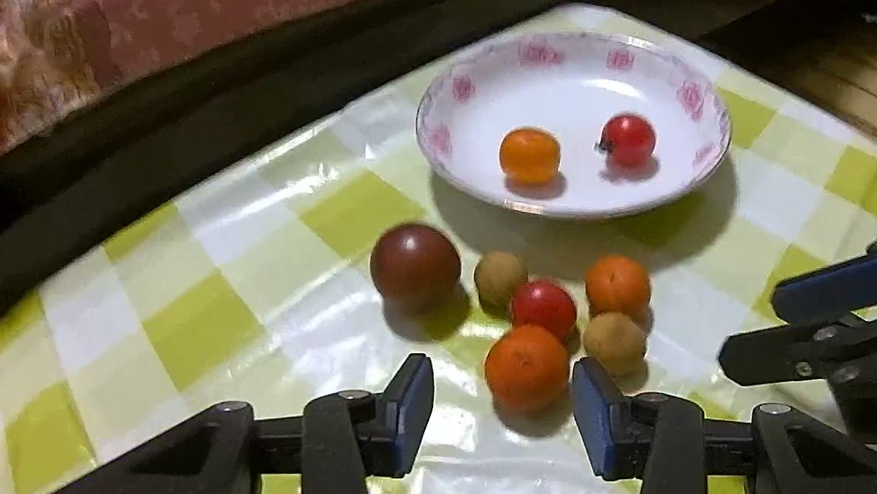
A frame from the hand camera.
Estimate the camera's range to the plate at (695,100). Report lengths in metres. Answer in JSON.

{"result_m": 0.330}

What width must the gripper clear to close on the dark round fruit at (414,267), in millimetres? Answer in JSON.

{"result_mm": 41}

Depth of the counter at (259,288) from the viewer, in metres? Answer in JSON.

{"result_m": 0.276}

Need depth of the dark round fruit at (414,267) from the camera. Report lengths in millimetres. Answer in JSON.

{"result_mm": 244}

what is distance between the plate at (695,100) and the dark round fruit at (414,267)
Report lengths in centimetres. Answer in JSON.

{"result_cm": 20.7}

